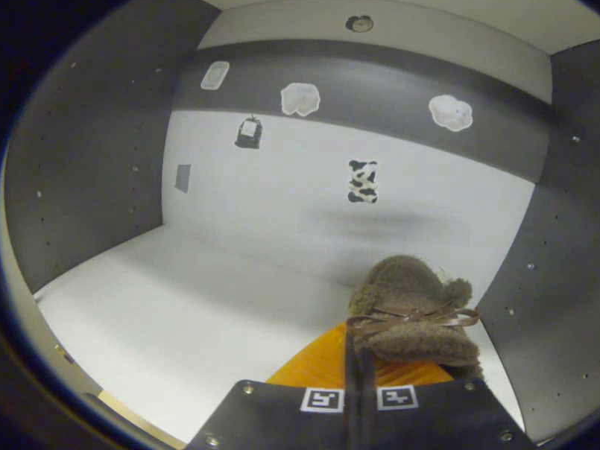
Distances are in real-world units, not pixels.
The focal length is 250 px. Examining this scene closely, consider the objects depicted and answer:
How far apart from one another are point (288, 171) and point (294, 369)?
8.62 inches

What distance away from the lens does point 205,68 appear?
24.3cm

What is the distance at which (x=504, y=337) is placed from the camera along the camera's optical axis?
6.27 inches

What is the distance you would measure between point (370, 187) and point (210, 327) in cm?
22.1

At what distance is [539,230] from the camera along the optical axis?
153 millimetres

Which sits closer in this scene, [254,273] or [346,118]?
[346,118]

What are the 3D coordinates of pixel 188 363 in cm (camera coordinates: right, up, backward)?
(-9.8, -12.2, -14.8)

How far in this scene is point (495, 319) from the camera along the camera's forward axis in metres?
0.190

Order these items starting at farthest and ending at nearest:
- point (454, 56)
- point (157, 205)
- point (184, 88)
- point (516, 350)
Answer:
point (157, 205)
point (184, 88)
point (454, 56)
point (516, 350)

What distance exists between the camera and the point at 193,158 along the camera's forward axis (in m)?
0.293

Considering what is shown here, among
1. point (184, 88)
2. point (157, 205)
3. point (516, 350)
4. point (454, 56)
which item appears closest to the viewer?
point (516, 350)

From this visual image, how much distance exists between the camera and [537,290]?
5.29 inches

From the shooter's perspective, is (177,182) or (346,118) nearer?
(346,118)

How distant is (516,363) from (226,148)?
0.416m

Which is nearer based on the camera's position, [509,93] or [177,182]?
[509,93]

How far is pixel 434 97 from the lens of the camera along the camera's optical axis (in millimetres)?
180

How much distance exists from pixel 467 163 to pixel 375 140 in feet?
0.330

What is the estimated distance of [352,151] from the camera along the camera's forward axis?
0.228 metres

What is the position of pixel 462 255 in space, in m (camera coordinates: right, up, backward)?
(0.183, -0.041, -0.226)

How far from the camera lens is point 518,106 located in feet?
0.476

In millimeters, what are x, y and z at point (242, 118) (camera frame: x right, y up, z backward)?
(-74, 138, -253)

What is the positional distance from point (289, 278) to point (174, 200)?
21.3 centimetres

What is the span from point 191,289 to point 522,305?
1.142 feet
